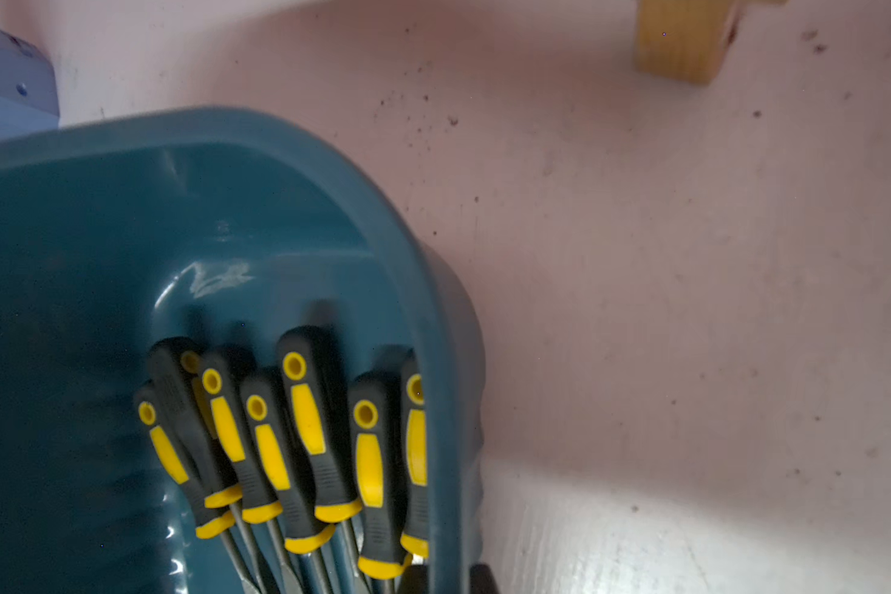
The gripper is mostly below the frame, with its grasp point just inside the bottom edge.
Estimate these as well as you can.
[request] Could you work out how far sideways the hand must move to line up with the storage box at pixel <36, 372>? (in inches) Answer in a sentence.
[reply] I need to move sideways to line up with the storage box at pixel <36, 372>, and the move is 6.2in left.
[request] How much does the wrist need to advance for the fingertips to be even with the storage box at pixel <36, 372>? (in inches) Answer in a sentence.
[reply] Only counting the approach direction, the storage box at pixel <36, 372> is forward of the fingertip plane by 2.6in.
